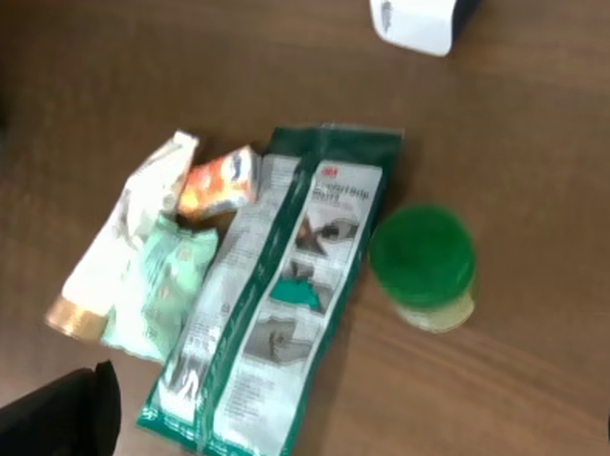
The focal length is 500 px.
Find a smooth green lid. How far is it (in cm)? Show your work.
Pixel: (421, 252)
Edge pixels: (400, 210), (446, 303)
Size in the image = sqrt((446 - 400)^2 + (303 - 210)^2) = 104 px
Physical size: about 6.6 cm
Depth = focal length * physical size / size in the image = 500 * 6.6 / 104 = 31.7 cm
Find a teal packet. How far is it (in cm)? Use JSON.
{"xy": [225, 405], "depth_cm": 37.5}
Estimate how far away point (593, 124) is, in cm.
41.7
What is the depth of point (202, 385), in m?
0.388
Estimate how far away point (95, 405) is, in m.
0.092
